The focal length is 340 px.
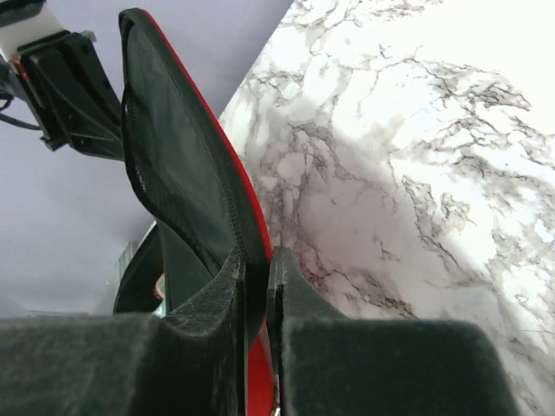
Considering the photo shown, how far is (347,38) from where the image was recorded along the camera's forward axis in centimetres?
41.4

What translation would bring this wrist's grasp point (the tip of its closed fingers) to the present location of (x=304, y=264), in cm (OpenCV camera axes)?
(3.4, 3.9, 20.8)

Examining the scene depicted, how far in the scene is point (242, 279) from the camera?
0.104 m

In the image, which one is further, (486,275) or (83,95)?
(83,95)

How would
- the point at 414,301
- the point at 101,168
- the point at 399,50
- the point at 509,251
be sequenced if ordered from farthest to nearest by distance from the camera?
the point at 101,168 → the point at 399,50 → the point at 414,301 → the point at 509,251

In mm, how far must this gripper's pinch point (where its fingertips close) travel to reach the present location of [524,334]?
173

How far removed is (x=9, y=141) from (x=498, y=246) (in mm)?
733

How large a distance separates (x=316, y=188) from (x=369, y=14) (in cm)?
21.7

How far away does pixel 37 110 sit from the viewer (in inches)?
12.17

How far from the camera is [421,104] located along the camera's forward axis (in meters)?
0.306

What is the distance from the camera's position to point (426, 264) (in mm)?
260

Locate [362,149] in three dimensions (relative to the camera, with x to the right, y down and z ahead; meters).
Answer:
(0.084, -0.060, 0.344)

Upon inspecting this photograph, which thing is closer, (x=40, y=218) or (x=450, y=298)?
(x=450, y=298)

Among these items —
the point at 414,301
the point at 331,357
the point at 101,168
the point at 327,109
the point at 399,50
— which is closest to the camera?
the point at 331,357

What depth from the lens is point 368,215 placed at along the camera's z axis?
315mm

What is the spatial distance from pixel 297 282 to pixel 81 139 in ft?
1.079

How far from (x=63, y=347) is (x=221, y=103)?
67.6 centimetres

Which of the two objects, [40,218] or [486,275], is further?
[40,218]

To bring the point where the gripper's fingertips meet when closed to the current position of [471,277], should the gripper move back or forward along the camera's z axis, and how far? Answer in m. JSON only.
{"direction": "forward", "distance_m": 0.085}

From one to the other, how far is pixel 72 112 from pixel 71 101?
26 millimetres

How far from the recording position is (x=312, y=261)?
35.0cm

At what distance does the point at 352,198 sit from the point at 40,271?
78.9cm

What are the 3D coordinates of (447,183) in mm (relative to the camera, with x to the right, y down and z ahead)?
(132, -21, 267)

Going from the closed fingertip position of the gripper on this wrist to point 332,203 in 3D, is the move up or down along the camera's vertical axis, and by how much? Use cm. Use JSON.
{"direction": "up", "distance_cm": 2.5}

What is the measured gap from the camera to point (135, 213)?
76.9 cm

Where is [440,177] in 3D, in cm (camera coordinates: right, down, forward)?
(12.9, -2.6, 27.3)

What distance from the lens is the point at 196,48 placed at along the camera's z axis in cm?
59.0
